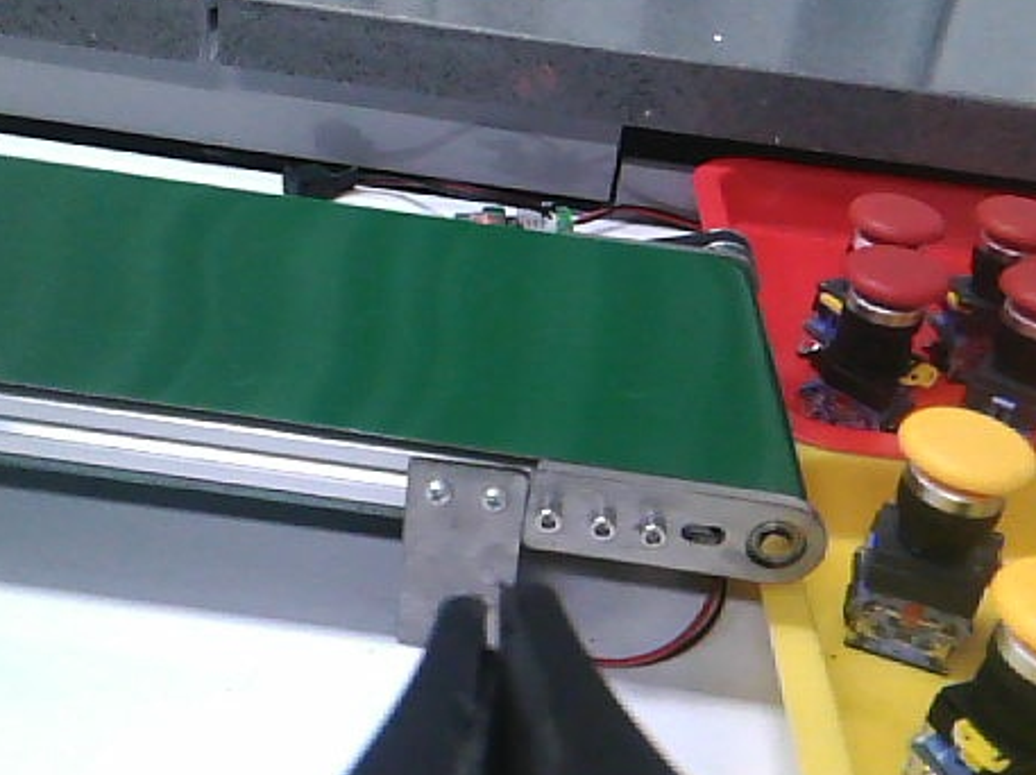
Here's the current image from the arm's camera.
Q1. Mirror this picture across its horizontal midline: is the red button near (894,277) now right or left of centre?
A1. Right

Q2. Suppose the image is cut down the middle and the two halves trade places. Would the red button near (894,277) then sit in the right-hand half?
A2. No

